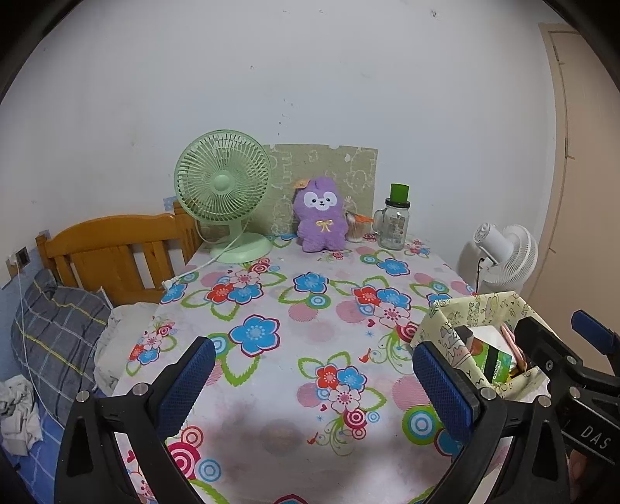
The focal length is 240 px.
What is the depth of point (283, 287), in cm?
48.9
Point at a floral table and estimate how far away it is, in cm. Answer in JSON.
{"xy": [295, 310], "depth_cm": 42.4}
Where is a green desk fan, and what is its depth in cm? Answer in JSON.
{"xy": [224, 194], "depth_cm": 45.2}
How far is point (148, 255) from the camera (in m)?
0.685
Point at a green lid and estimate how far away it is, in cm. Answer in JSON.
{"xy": [399, 194], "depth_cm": 59.7}
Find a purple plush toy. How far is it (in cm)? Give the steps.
Location: (320, 214)
Edges: (299, 218), (343, 211)
Span in the image = √((343 - 299)² + (218 - 211)²) = 45 px
Actual span ≈ 12.4 cm
Depth = focal length × actual span / span in the image = 240 × 12.4 / 45 = 66.1 cm
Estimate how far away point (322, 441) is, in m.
0.217
